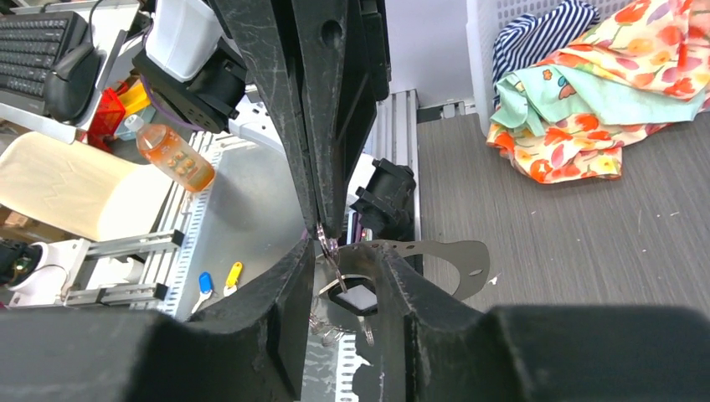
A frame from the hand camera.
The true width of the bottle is 2.9 in.
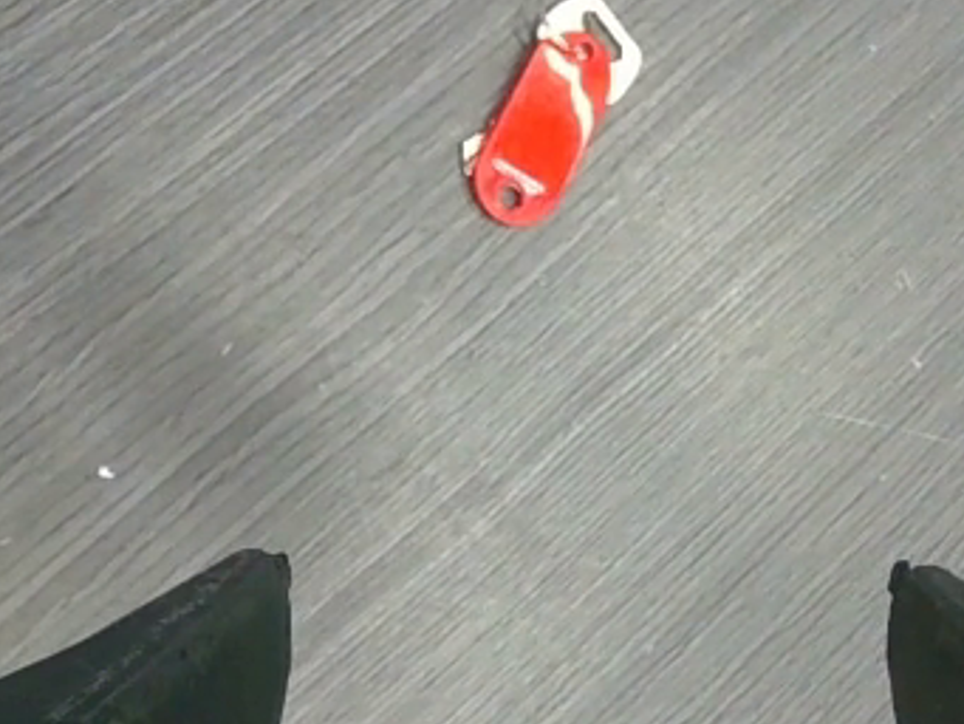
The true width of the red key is 0.8 in.
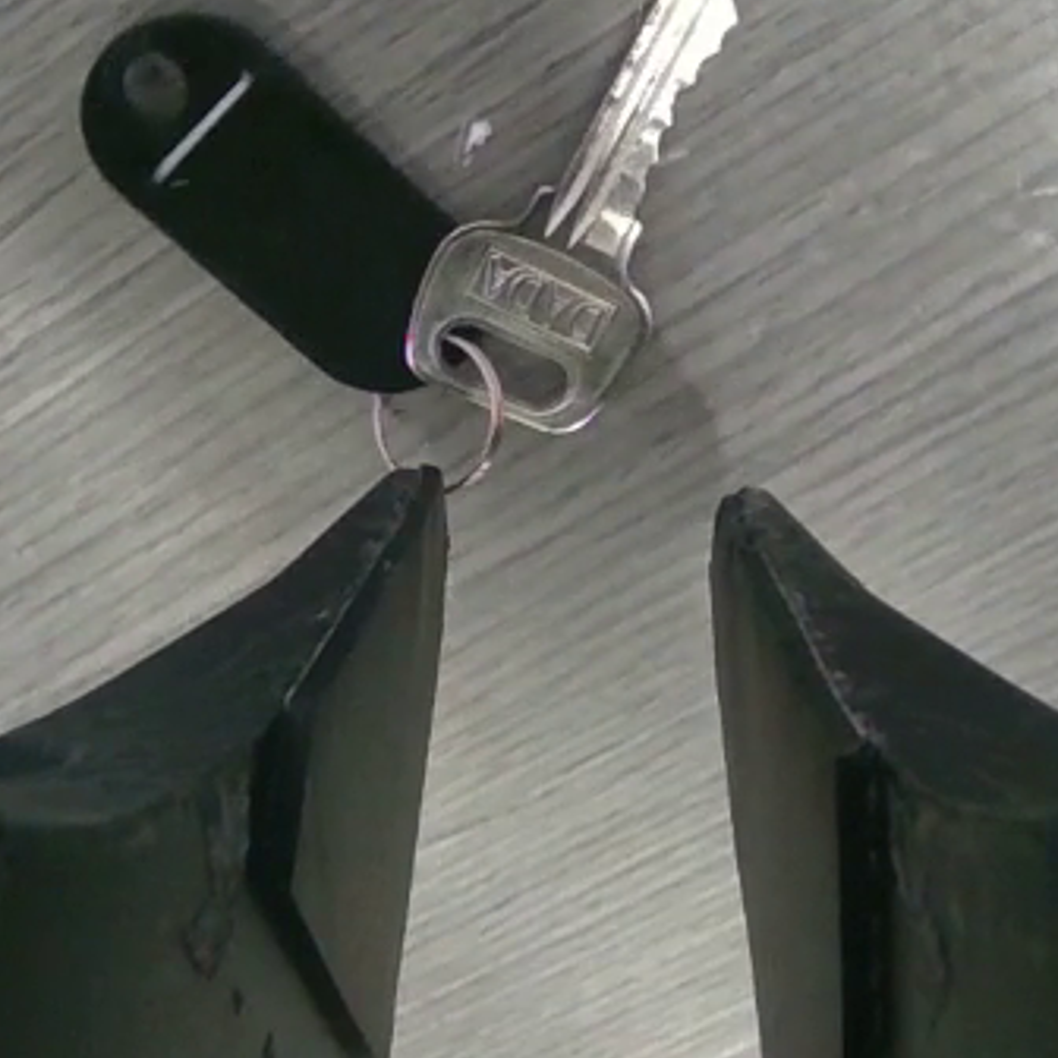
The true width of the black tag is 0.9 in.
